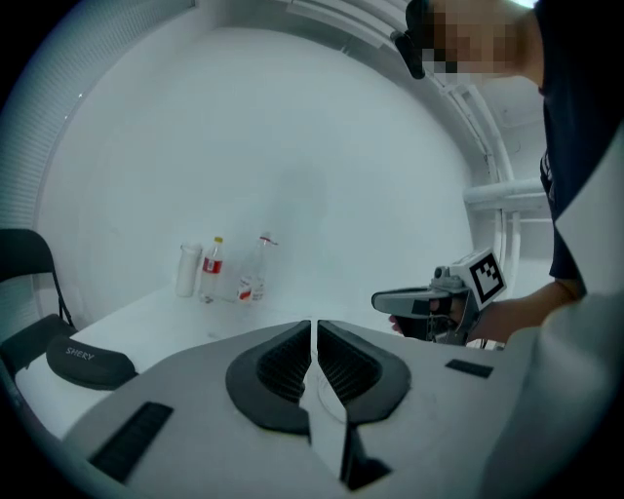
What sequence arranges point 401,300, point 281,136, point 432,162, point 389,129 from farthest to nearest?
point 432,162, point 389,129, point 281,136, point 401,300

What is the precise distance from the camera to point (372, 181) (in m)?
0.69

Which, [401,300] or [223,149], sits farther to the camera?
[223,149]

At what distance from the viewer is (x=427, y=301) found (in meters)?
0.15

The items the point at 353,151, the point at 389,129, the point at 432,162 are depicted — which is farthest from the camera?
the point at 432,162

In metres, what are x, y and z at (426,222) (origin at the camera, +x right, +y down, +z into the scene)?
(0.754, -0.175, 0.827)

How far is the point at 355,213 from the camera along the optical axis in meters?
0.66

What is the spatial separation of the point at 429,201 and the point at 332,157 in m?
0.76

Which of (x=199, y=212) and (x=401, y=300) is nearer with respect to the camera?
(x=401, y=300)

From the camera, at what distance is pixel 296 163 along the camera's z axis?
22.69 inches

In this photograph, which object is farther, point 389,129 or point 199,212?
point 389,129

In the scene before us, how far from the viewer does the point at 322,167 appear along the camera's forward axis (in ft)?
2.00

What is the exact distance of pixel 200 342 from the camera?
0.27 meters

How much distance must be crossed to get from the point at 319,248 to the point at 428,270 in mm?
800

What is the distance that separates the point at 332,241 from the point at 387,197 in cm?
41.2

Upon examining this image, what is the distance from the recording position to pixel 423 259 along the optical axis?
821 millimetres

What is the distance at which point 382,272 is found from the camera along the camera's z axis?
0.72 meters

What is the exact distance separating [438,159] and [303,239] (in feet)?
4.49

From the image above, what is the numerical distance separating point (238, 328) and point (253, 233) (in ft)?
1.10

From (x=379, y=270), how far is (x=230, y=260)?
0.69 m

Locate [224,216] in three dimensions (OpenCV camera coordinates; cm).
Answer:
(-33.2, -12.2, 50.0)

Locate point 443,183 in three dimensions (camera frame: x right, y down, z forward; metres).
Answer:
(1.065, -0.536, 0.910)

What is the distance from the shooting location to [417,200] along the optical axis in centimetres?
80.3
